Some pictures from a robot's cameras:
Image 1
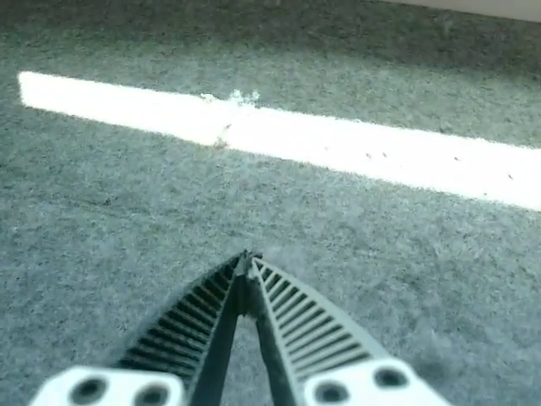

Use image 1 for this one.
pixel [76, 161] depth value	11.4 in
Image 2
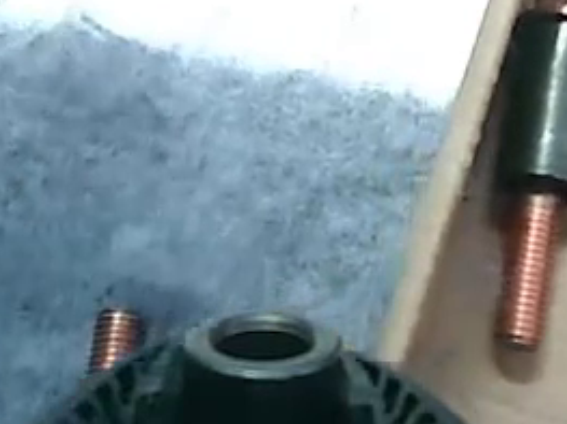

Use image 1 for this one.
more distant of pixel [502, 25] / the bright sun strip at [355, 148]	pixel [502, 25]
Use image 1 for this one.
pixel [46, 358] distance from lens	8.7 in
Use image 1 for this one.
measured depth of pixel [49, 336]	8.9 in
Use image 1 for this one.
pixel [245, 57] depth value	14.0 in
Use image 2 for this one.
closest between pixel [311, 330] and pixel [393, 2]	pixel [311, 330]
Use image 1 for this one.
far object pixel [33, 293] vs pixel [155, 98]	pixel [155, 98]
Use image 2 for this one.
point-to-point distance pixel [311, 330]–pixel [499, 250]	3.4 in
